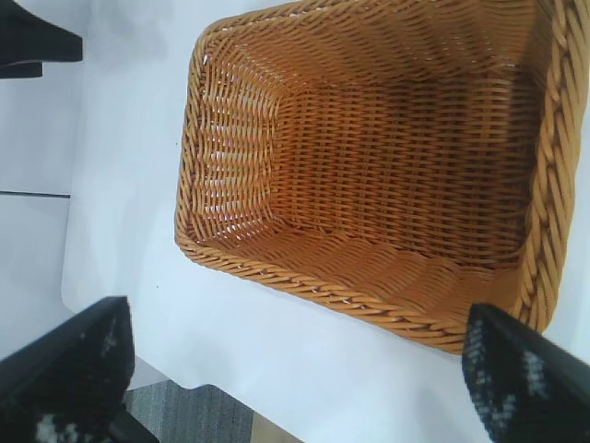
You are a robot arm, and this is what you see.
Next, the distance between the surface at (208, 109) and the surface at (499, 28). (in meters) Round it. About 0.22 meters.
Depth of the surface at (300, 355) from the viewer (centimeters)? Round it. Looks like 43 centimeters.
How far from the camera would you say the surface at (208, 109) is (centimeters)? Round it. The camera is 38 centimeters from the surface at (208, 109).
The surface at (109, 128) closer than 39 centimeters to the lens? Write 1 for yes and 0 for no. 0
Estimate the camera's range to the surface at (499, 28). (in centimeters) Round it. 25 centimeters or so.
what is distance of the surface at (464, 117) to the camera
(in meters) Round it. Looks like 0.30 meters.
